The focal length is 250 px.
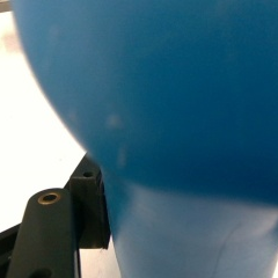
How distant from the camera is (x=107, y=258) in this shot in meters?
0.15

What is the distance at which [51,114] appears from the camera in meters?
0.26

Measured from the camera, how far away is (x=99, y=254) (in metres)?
0.15

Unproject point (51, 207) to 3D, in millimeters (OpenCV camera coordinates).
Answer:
(-24, 19, 72)

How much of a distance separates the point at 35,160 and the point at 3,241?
151 mm

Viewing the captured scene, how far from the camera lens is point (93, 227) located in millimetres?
85

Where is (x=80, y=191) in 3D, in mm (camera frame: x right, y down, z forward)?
(-19, 17, 83)

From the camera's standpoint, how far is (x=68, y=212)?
0.07m

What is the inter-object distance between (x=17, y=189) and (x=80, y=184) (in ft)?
0.45

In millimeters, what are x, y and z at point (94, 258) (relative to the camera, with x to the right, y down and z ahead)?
(-26, 69, 148)

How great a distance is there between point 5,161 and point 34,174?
0.03 meters

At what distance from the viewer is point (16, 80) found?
1.041ft

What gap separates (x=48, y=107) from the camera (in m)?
0.27

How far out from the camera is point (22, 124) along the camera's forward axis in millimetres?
253

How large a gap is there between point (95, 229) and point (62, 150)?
0.15 meters

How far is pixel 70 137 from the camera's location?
0.23m
